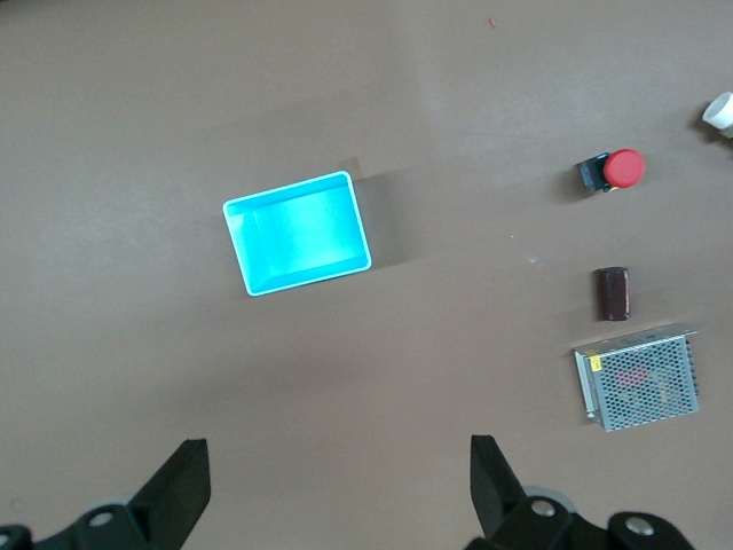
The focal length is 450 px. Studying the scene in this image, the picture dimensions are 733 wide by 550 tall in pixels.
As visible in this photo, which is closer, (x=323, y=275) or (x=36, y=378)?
(x=323, y=275)

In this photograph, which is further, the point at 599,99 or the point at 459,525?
the point at 459,525

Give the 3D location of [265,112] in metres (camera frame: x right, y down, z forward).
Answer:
(-0.127, -0.202, 0.534)

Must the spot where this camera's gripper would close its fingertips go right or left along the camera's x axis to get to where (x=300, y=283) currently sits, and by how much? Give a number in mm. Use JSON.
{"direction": "left", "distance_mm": 67}

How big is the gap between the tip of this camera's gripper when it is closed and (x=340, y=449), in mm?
467

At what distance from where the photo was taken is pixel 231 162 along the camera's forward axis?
54.6 centimetres

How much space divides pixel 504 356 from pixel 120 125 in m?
0.56

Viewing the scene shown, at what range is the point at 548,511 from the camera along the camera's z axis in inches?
4.02

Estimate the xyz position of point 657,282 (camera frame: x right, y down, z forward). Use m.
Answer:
(0.349, 0.003, 0.534)

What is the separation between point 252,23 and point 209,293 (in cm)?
33.3

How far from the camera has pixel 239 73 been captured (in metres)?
0.53

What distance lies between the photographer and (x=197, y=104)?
537 mm

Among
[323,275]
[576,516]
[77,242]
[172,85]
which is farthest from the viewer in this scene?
[77,242]

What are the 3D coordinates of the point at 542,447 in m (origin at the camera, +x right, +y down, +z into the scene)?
(0.226, 0.220, 0.579)

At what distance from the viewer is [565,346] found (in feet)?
1.82

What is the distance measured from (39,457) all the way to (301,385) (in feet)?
1.33

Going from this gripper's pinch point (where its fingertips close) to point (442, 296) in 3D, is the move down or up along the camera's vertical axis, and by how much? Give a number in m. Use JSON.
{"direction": "up", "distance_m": 0.042}

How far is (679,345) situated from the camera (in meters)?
0.51

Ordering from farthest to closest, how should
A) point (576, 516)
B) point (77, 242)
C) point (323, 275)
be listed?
point (77, 242) → point (323, 275) → point (576, 516)

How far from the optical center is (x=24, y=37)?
1.766ft

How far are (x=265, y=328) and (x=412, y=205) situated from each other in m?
0.25

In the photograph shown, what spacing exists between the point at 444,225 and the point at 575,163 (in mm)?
167

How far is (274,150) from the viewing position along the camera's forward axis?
0.54 metres

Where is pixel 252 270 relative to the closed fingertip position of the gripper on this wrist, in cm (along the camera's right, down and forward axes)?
(-12.6, -7.3, 35.2)

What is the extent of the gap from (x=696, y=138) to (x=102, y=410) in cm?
83.2

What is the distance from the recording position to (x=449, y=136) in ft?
1.72
